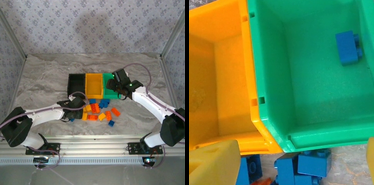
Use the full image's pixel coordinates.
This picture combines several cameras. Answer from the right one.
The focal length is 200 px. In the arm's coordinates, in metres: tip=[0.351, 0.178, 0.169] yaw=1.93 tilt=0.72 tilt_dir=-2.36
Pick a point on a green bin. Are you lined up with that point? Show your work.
Green bin: at (315, 94)
Where the gripper would land if it went straight down: (339, 130)
Offset right in the image: about -0.034 m
Offset up in the image: about 0.041 m
Image right, in the arm's axes = (cos(yaw), sin(yaw)) = (cos(1.93), sin(1.93)) = (-0.352, 0.936)
Image up, in the arm's axes = (-sin(yaw), cos(yaw)) = (-0.936, -0.352)
Move = offset right * image right + offset up * image up = -0.034 * (-0.352, 0.936) + 0.041 * (-0.936, -0.352) = (-0.026, -0.046) m
Target = tip + move = (0.351, 0.178) + (-0.026, -0.046) = (0.325, 0.132) m
Distance to move = sqrt((-0.026)^2 + (-0.046)^2) = 0.053 m
Lined up (within 0.02 m)? 0.053 >= 0.02, so no
